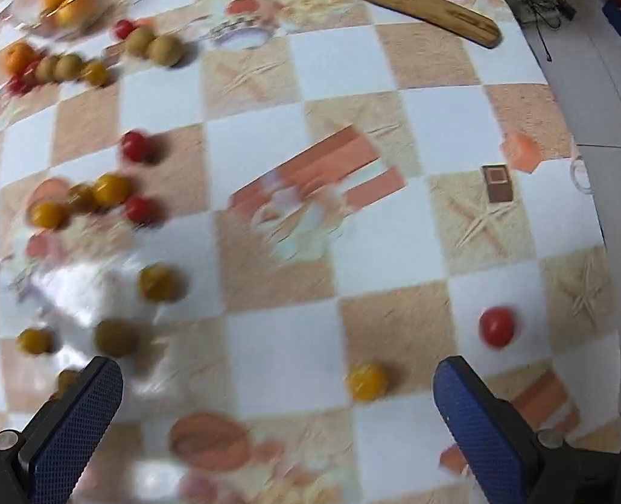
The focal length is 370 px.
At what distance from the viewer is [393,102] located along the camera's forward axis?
22.9 cm

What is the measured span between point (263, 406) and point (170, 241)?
11.5 centimetres

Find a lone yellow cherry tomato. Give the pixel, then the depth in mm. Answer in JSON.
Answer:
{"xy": [367, 381], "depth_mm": 185}

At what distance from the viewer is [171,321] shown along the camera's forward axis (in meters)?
0.211

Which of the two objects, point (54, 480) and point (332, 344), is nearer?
point (54, 480)

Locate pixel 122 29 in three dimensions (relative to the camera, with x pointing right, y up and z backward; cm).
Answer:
(-14.7, 18.2, -23.2)

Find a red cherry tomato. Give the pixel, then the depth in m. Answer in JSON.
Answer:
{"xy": [496, 325], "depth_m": 0.185}

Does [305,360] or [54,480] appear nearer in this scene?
[54,480]

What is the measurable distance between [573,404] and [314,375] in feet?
0.581

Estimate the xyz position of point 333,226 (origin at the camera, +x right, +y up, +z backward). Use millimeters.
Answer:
(13, 15, -217)

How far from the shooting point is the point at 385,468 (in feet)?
0.618

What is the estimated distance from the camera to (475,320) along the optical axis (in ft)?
0.666

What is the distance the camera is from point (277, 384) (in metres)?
0.203

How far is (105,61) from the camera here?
246mm

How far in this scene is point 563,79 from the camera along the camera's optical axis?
2.786ft

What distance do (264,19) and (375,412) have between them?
0.284 metres

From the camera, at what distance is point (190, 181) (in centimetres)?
22.4

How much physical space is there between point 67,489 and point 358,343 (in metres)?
0.167

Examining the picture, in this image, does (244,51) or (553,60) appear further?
(553,60)
